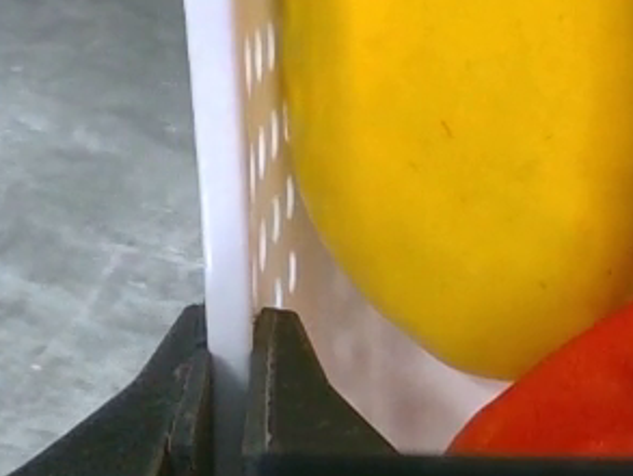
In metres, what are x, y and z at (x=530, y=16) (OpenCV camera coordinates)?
(0.030, -0.032, 0.134)

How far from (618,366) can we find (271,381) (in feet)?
0.155

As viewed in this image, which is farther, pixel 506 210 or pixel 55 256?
pixel 55 256

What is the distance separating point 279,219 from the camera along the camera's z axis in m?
0.148

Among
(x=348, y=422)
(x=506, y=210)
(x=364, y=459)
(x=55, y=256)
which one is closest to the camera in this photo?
(x=364, y=459)

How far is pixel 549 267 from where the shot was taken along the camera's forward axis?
0.144 m

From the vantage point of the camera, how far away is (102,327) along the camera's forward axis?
0.227 m

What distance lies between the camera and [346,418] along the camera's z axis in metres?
0.098

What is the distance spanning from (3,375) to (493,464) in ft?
0.719

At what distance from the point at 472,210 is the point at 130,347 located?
11.3 cm

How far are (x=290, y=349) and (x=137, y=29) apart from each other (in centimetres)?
11.2

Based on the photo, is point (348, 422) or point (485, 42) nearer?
point (348, 422)

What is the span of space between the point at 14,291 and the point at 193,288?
1.79 inches

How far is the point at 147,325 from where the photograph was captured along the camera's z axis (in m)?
0.225

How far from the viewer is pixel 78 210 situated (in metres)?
0.220

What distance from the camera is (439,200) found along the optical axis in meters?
0.144

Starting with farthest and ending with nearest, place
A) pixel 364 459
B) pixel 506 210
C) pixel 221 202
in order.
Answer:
1. pixel 506 210
2. pixel 221 202
3. pixel 364 459

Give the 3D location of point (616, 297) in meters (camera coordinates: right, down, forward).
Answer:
(0.048, 0.009, 0.151)

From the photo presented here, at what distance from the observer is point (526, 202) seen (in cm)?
14.1

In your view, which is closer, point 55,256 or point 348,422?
point 348,422

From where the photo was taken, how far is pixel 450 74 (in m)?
0.137

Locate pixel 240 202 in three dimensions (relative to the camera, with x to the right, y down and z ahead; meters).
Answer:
(-0.010, -0.005, 0.119)
